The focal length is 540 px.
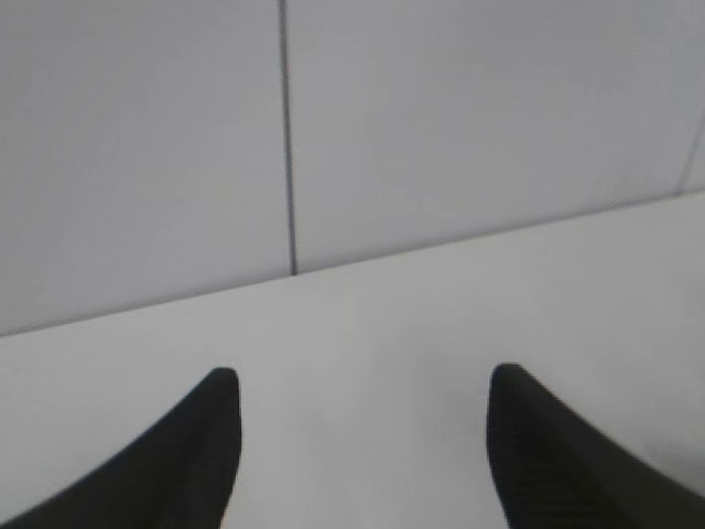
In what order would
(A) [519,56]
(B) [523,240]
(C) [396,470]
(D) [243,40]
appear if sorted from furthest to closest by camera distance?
(B) [523,240], (A) [519,56], (D) [243,40], (C) [396,470]

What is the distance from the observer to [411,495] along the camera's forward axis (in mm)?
281

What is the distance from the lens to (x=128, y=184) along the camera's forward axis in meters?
0.364

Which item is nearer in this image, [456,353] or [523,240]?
[456,353]

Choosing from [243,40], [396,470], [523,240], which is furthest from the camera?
[523,240]

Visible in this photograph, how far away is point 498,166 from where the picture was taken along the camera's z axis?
461 mm

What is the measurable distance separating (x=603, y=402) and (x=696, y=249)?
0.226m

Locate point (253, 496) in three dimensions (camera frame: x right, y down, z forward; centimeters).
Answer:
(-5.1, 12.9, 28.1)

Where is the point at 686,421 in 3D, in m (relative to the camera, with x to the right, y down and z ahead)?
(0.196, 0.103, 0.320)

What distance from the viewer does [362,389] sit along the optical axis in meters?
0.342

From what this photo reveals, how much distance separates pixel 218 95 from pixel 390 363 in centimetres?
20.9

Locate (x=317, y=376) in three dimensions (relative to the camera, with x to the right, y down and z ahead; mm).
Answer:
(-23, 85, 352)

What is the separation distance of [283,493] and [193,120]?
23.3 centimetres

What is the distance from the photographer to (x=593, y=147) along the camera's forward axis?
1.595 ft

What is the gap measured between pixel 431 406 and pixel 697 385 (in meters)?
0.171

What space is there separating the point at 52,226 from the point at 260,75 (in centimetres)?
16.9

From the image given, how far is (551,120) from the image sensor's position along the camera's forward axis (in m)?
0.453

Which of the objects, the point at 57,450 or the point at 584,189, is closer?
the point at 57,450

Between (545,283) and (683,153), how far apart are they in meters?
0.226

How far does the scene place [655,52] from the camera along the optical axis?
450 mm

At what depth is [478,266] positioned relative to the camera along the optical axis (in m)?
0.458

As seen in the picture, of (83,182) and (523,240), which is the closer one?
(83,182)

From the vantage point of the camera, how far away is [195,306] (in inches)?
16.32
